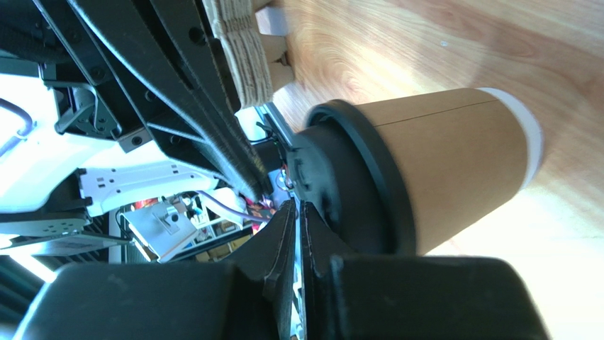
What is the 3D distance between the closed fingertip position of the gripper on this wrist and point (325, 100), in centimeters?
23.4

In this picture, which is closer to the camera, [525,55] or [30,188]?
[525,55]

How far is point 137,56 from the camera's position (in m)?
0.134

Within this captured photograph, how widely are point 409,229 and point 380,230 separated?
0.011 m

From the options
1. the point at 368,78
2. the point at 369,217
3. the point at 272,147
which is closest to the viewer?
the point at 369,217

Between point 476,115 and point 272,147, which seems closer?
point 476,115

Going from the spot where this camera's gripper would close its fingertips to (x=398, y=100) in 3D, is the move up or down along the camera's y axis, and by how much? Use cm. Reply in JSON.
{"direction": "up", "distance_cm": 4.9}

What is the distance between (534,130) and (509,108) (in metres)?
0.015

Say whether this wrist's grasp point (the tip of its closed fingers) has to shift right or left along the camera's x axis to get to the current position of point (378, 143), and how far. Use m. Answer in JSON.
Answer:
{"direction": "right", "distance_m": 0.031}

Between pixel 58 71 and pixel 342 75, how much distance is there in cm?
23.4

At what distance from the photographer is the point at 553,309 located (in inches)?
6.45

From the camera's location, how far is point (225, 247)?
455.5 centimetres

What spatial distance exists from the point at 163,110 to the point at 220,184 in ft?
1.291

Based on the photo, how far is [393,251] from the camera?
11.6 centimetres

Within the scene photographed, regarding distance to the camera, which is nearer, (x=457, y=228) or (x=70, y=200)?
(x=457, y=228)

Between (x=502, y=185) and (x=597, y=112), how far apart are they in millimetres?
43

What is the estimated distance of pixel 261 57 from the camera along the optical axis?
1.283ft

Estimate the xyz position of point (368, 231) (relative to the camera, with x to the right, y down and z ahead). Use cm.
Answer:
(2.7, 2.4, 11.5)

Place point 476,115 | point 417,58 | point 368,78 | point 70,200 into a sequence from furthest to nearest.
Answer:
point 70,200 > point 368,78 > point 417,58 > point 476,115

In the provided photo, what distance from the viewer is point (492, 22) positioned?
0.478 feet

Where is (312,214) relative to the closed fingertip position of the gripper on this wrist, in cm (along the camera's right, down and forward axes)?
(0.6, 0.1, -3.2)

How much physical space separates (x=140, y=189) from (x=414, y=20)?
43.7 cm

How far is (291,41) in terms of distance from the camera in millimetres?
402

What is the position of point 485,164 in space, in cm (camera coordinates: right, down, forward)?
(8.0, -0.1, 13.0)

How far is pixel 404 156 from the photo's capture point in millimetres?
116

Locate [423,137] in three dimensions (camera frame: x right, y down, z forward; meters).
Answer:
(0.050, -0.012, 0.122)

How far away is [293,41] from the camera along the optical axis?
395 millimetres
